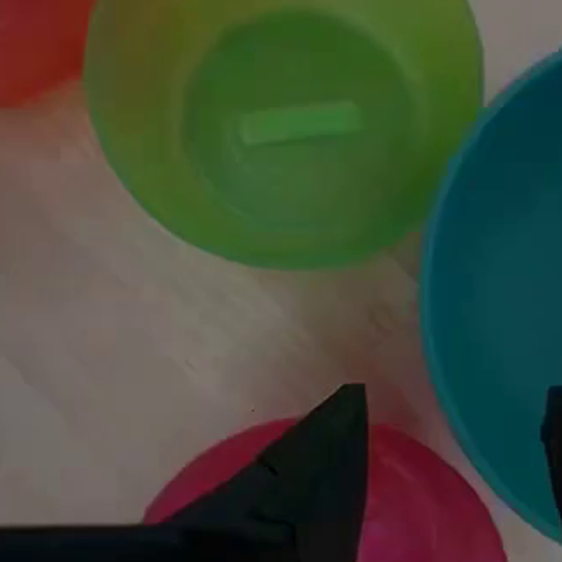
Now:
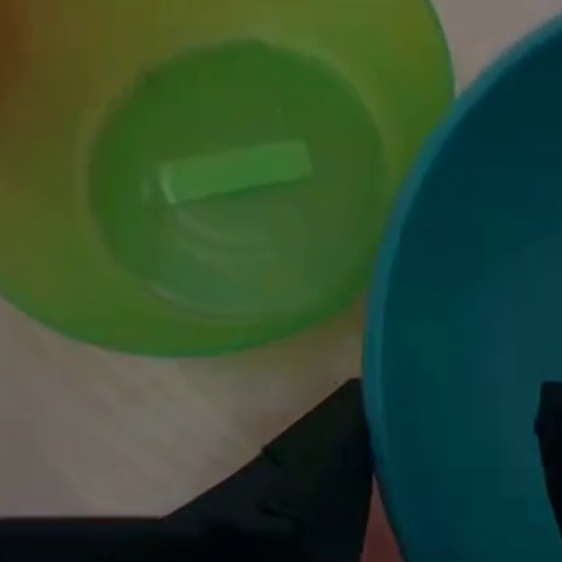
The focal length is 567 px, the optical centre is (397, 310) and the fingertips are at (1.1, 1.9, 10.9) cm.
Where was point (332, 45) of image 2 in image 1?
[381, 23]
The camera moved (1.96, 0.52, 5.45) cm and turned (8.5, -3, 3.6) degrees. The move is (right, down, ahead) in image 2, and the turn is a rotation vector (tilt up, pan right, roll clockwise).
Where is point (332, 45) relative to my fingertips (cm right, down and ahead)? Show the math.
In image 1: (381, 23)
Lens distortion: small
With the camera's turn undone = (381, 23) rotated by (-8.5, 3, -3.6) degrees = (396, 123)
Disparity in y = 123 - 45 = 78 px
Pixels from centre = 123 - 310 = -187 px
Depth = (focal length * move down - pixels from centre * move ahead) / disparity = (567 * 0.52 - (-187) * 5.45) / 78 = (294.84 - (-1019.15)) / 78 = 1313.99 / 78 = 16.8 cm
Right of the camera = (x - centre x) * depth / focal length = (332 - 397) * 16.8 / 567 = -1.9 cm
Down from the camera = (y - centre y) * depth / focal length = (45 - 310) * 16.8 / 567 = -7.9 cm
From the fingertips = (right, down, depth) - fingertips = (-1.9, -7.9, 16.8) - (1.1, 1.9, 10.9) = (-3.0, -9.8, 5.9) cm
Between the fingers? no
